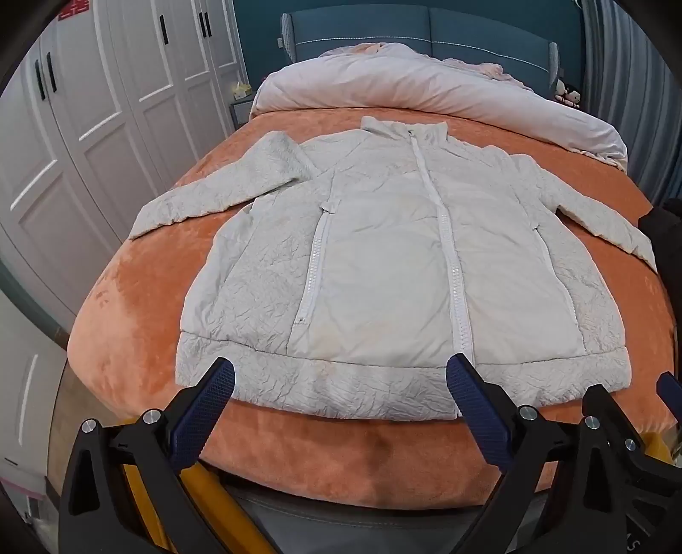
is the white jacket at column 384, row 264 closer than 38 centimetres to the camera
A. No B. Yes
B
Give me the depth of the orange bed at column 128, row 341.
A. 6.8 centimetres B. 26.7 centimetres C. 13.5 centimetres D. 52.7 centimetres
B
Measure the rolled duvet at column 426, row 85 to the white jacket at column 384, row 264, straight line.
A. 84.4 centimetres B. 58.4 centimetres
A
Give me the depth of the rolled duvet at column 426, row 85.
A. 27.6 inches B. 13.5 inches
A
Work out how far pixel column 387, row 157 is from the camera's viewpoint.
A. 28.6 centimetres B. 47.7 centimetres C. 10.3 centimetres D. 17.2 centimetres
B
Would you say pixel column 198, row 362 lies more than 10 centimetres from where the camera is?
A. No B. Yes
B
